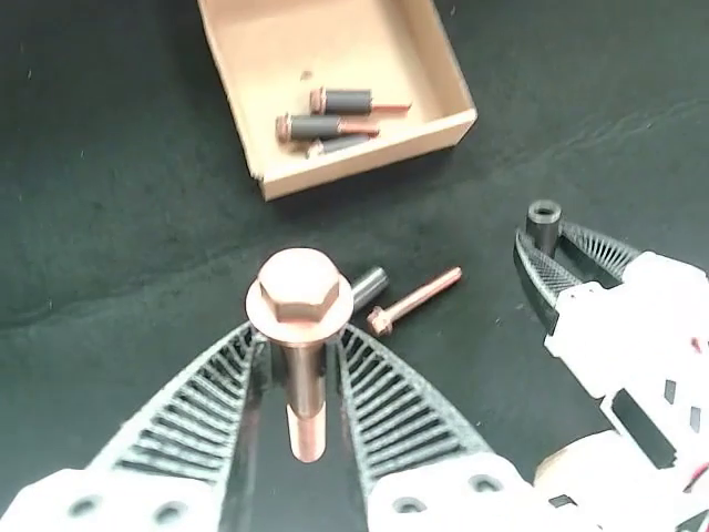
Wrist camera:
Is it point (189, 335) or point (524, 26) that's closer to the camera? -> point (189, 335)
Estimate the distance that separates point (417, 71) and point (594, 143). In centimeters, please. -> 15.5 centimeters
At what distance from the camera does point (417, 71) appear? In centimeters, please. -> 39.4 centimeters
